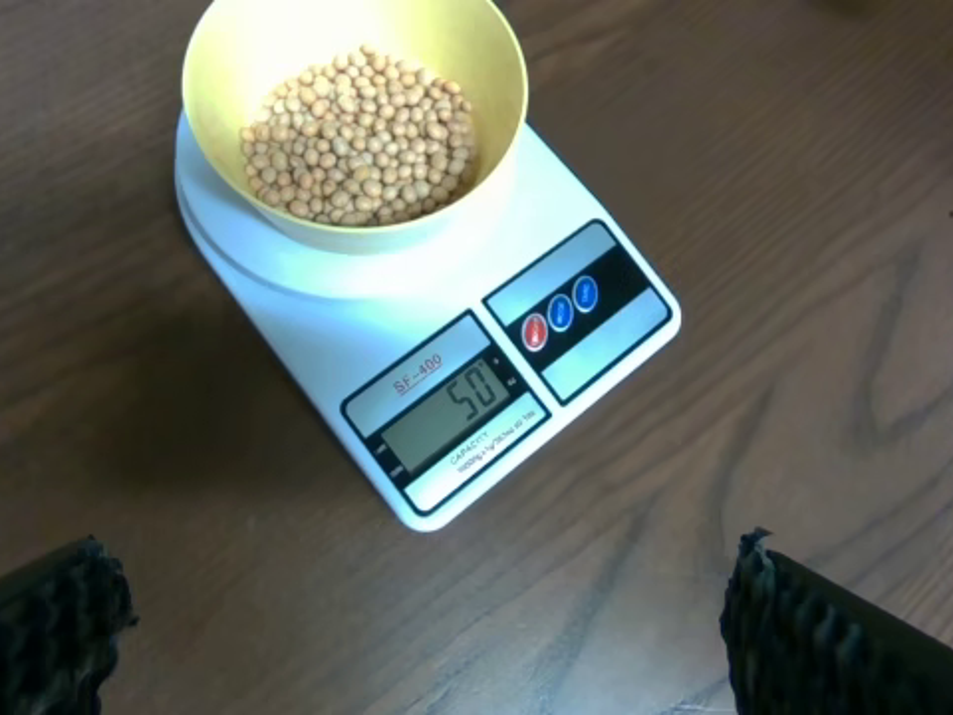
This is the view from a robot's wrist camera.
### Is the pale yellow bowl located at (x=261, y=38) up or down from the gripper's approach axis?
Move up.

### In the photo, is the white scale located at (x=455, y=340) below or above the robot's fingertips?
In the photo, the white scale located at (x=455, y=340) is above the robot's fingertips.

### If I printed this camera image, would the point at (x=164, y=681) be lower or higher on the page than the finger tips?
In the camera image, the point at (x=164, y=681) appears lower than the finger tips.

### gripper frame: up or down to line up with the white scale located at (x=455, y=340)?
The gripper should go down.

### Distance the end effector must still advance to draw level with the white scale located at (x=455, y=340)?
Roughly 17 centimetres ahead of the tips.

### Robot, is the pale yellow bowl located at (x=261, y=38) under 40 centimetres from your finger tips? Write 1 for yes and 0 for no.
1

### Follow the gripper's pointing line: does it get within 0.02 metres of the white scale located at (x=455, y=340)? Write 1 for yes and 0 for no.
0

